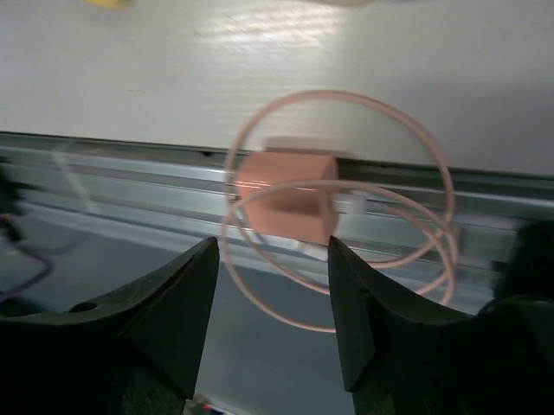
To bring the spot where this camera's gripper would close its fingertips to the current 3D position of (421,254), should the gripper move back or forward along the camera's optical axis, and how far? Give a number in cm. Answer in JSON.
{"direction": "forward", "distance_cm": 3.2}

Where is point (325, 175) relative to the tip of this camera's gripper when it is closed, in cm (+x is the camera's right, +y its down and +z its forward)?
(2.4, -3.2, 0.7)

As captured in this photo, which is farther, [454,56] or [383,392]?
[454,56]

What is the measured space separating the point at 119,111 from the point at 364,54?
15.3 centimetres

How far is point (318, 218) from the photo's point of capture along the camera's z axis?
159 millimetres

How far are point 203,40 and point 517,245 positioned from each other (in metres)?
0.17

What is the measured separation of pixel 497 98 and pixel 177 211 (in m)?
0.21

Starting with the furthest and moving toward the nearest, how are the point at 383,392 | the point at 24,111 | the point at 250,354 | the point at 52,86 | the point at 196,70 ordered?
1. the point at 250,354
2. the point at 24,111
3. the point at 52,86
4. the point at 196,70
5. the point at 383,392

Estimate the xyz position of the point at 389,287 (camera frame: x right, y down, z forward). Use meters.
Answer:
(0.029, 0.022, 0.092)

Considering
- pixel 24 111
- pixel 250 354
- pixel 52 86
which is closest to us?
pixel 52 86

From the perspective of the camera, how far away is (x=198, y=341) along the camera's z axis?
0.391ft

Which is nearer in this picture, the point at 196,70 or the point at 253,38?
the point at 253,38

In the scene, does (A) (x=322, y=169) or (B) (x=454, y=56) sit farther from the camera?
(A) (x=322, y=169)

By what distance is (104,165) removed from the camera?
25.1 cm

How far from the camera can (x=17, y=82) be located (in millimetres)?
230

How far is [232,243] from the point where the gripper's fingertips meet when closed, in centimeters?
10.4

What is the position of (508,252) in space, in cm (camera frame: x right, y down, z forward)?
(10.8, 2.3, 16.1)

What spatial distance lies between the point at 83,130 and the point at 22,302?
2.057 feet

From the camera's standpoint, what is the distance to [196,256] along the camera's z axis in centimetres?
12.1

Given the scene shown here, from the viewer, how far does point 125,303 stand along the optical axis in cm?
8.0

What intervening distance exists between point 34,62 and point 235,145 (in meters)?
0.14

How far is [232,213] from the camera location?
218 millimetres

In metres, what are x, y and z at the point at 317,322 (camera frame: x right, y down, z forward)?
(0.027, 0.094, 0.274)

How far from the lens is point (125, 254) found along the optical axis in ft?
1.12

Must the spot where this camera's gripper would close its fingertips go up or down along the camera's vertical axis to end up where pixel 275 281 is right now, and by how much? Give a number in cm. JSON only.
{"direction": "down", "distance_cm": 3.9}

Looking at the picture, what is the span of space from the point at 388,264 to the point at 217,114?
0.414 feet

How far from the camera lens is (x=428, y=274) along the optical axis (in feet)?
0.62
